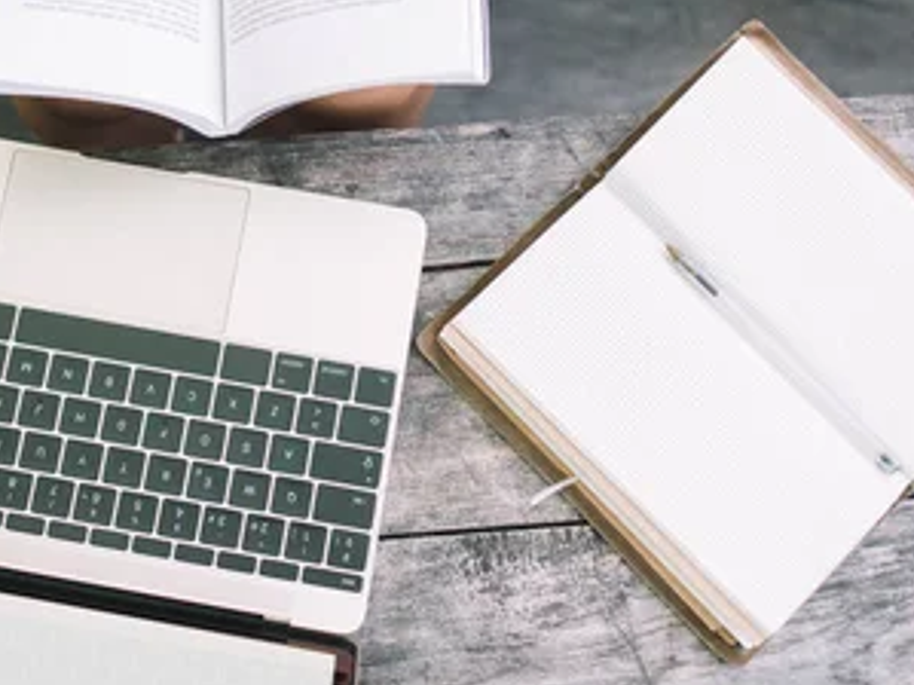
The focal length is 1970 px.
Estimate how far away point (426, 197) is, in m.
0.913
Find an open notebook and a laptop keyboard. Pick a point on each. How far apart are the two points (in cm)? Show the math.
Open notebook: pixel (741, 337), depth ~ 87.1 cm
Laptop keyboard: pixel (84, 429), depth ~ 87.4 cm
Offset in the image plane ~ 29.4 cm
Depth offset = 87.4 - 87.1 = 0.3 cm
Total distance = sqrt(offset in the image plane**2 + depth offset**2) = sqrt(29.4**2 + 0.3**2) = 29.4 cm
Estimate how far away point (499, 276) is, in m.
0.885
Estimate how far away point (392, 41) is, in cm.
85.5
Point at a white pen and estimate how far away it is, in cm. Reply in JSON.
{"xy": [787, 362], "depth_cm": 86.7}
